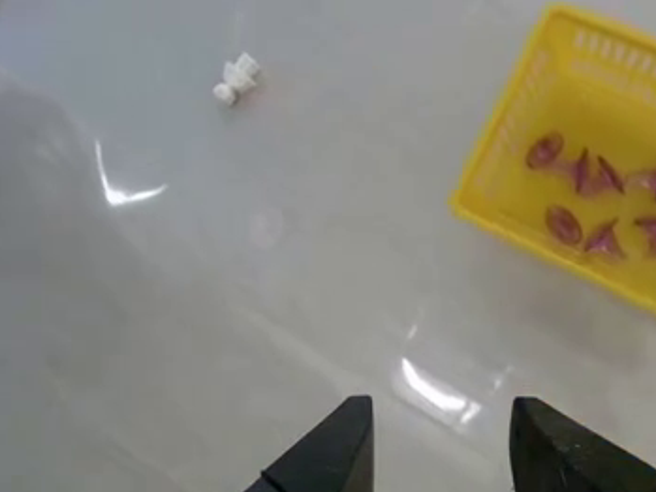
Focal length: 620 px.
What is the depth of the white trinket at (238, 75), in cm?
38.3
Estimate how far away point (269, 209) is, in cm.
39.6
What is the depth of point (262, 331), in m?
0.40
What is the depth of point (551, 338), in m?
0.36
